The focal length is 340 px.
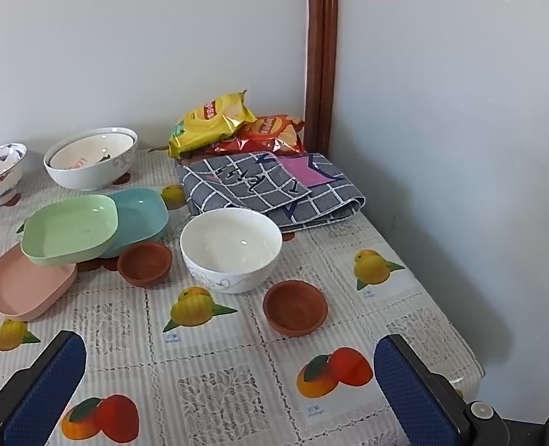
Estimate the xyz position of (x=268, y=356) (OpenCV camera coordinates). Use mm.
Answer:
(-4, 141, 341)

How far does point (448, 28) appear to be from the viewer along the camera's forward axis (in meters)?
0.422

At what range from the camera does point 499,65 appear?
14.24 inches

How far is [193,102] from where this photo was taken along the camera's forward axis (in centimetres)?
73.2

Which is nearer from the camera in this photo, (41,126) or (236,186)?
(236,186)

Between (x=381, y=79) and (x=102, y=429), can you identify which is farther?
(x=381, y=79)

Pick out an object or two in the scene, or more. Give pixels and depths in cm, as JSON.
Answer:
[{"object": "white bowl", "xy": [231, 248], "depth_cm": 44.4}, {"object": "folded checked cloth", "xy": [268, 187], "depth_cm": 55.5}, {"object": "pink plate", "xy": [28, 284], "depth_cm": 37.2}, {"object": "green square plate", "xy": [70, 226], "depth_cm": 43.6}, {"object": "teal plate", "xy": [141, 215], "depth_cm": 51.1}]

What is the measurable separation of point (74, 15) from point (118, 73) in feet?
0.569

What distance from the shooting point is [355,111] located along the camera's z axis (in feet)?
2.358

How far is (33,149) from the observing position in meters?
0.626

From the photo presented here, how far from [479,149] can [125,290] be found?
0.540 meters

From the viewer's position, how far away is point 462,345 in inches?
14.23

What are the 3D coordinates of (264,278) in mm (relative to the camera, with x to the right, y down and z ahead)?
(-11, 64, 391)

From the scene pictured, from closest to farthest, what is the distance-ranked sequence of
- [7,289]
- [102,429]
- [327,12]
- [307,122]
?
[102,429]
[7,289]
[327,12]
[307,122]

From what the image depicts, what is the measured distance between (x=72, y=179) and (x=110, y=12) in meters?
0.366

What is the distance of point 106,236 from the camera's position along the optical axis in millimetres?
421

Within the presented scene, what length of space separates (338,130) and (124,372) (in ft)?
2.311

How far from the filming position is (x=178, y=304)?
390mm
